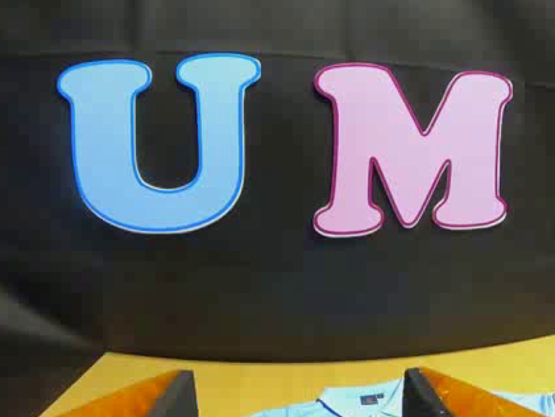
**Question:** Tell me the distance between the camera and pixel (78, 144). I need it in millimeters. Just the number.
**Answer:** 638

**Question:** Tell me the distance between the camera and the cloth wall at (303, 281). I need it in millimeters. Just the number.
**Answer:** 696

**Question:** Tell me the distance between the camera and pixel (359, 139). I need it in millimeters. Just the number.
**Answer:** 650

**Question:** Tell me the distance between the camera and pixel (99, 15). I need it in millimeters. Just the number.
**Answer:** 608

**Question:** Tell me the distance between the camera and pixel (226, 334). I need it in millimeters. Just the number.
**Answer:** 744

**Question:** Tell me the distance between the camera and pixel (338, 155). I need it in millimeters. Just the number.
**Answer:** 653

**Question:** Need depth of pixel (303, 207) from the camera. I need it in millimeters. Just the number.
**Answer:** 669

